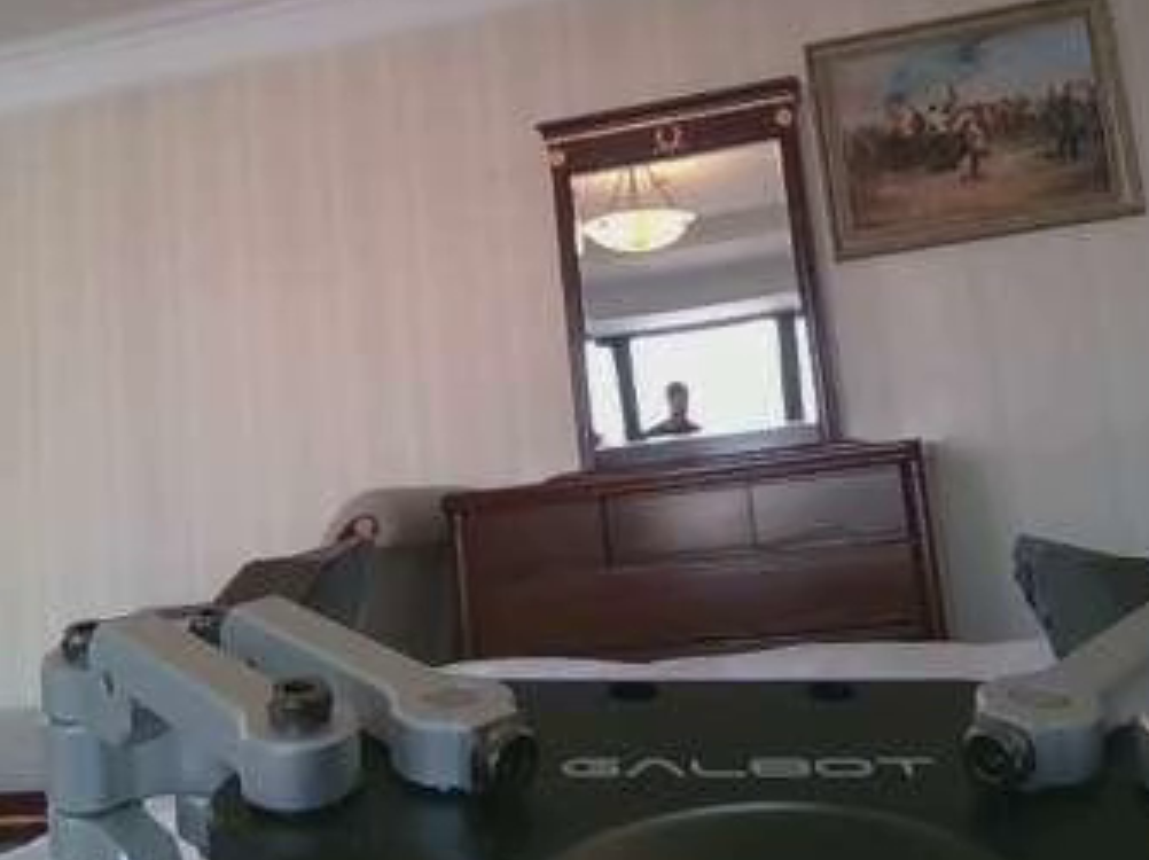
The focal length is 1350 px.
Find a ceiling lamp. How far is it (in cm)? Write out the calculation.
Location: (638, 225)
Opposite edges: (607, 248), (666, 190)
Span in pixels = sqrt((666 - 607)^2 + (248 - 190)^2) = 83 px
True span ≈ 22.1 cm
Depth = focal length * true span / span in pixels = 1350 * 22.1 / 83 = 359.5 cm
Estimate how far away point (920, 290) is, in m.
3.437
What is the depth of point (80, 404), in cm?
401.0
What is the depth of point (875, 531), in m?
2.935
